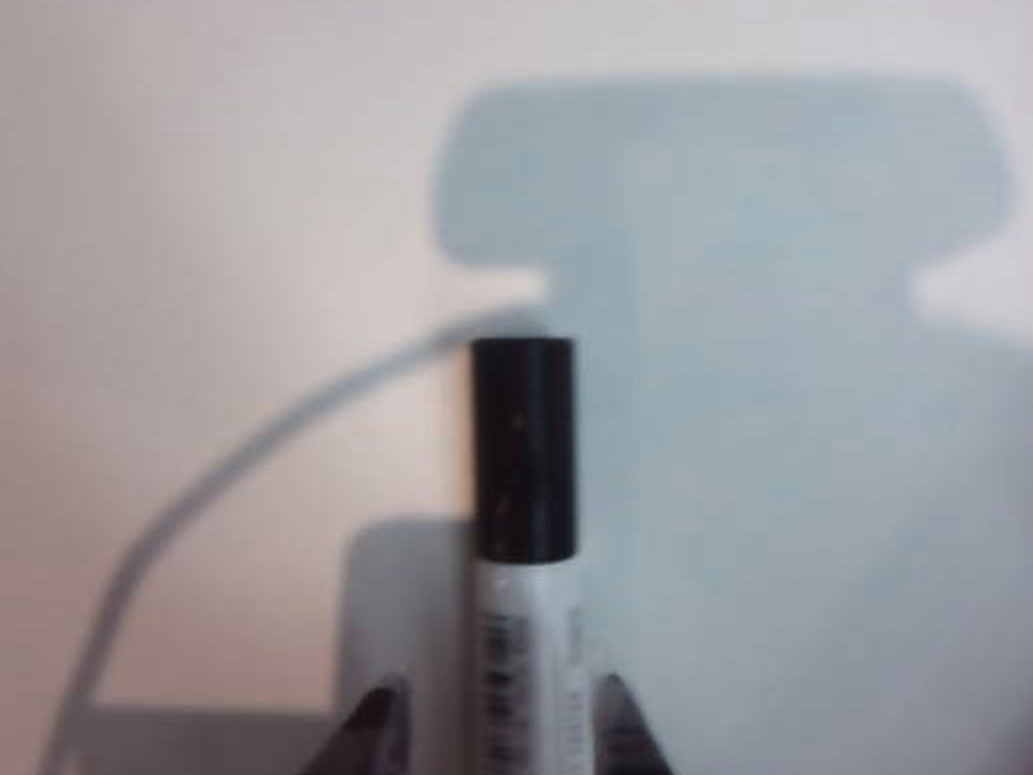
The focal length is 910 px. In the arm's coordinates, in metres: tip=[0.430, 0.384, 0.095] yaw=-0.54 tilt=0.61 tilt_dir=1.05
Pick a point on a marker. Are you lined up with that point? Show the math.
Marker: pixel (521, 523)
Going straight down, the gripper lands at: (528, 623)
Error right in the picture: about -0.001 m
Error up in the picture: about 0.013 m
Picture right, in the arm's axes = (cos(yaw), sin(yaw)) = (cos(-0.54), sin(-0.54)) = (0.858, -0.514)
Picture up, in the arm's axes = (-sin(yaw), cos(yaw)) = (0.514, 0.858)
Move = error right * picture right + error up * picture up = -0.001 * (0.858, -0.514) + 0.013 * (0.514, 0.858) = (0.006, 0.012) m
Target = tip + move = (0.430, 0.384) + (0.006, 0.012) = (0.436, 0.396) m
Distance to move = sqrt(0.006^2 + 0.012^2) = 0.013 m
Lined up (within 0.02 m)? 0.013 < 0.02, so yes
